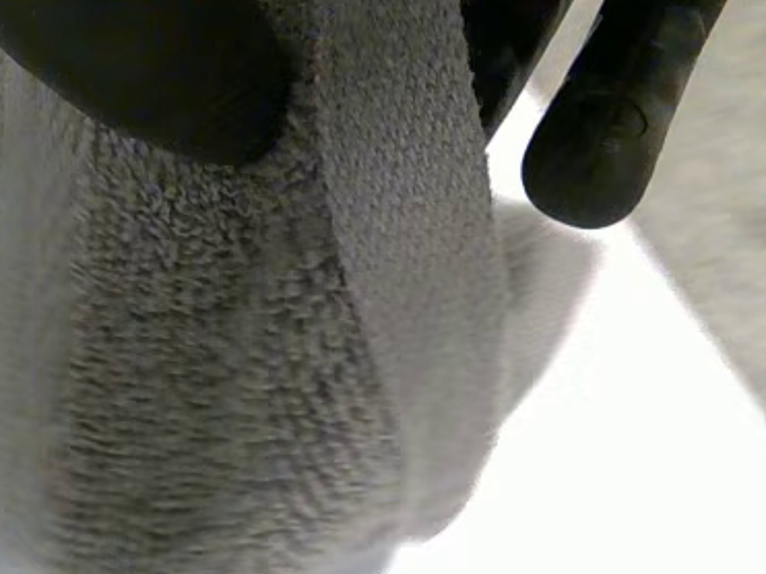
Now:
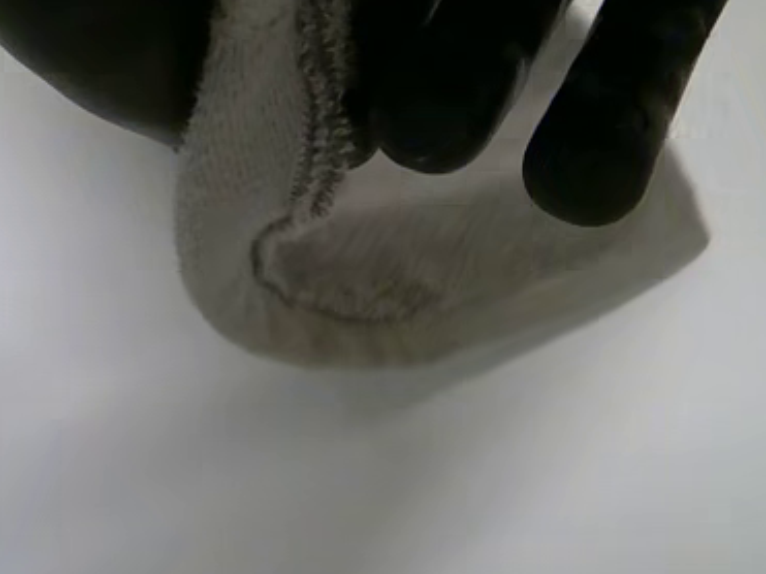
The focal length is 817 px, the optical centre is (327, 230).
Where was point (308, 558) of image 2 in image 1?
out of view
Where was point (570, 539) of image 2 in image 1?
out of view
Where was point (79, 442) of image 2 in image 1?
out of view
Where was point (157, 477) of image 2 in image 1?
out of view
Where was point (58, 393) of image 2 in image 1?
out of view
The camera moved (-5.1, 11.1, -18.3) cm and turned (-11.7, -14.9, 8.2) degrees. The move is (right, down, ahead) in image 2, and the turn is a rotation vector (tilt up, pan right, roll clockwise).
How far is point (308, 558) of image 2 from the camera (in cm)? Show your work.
Same point in image 1: out of view, so can't triangulate
Depth ≈ 27.0 cm
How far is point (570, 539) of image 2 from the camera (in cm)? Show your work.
Same point in image 1: out of view, so can't triangulate
Depth ≈ 29.8 cm
